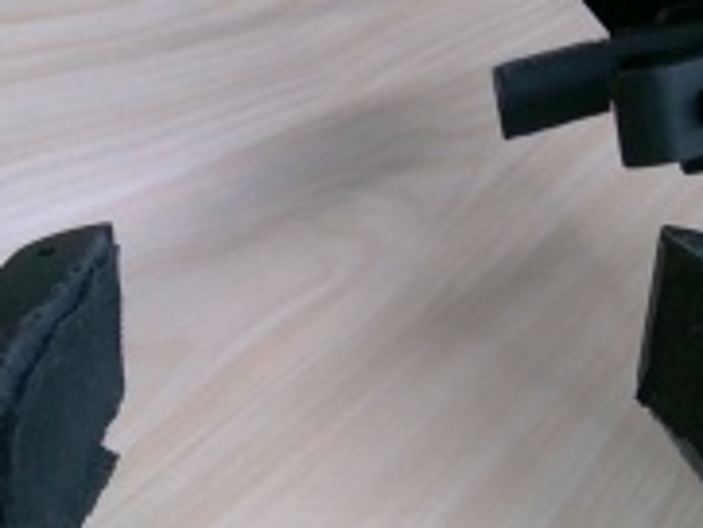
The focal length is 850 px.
**What is the true 3D distance from the spot at 145,277 to the spot at 530,281?
a: 7.3 in
b: 14.5 in**
a: 7.3 in

**Which is at a greater distance from the camera, the spot at 242,386 or the spot at 238,176?
a: the spot at 238,176
b: the spot at 242,386**
a: the spot at 238,176

**Range to the spot at 370,180?
a: 14.1 in
b: 3.4 in
c: 6.9 in**
a: 14.1 in

**Estimate how far from the lens the spot at 145,277 is.
a: 17.1 in
b: 10.8 in**
b: 10.8 in

**distance camera the spot at 281,44
a: 66.6 in
b: 31.0 in
c: 143.1 in
d: 14.4 in**
d: 14.4 in

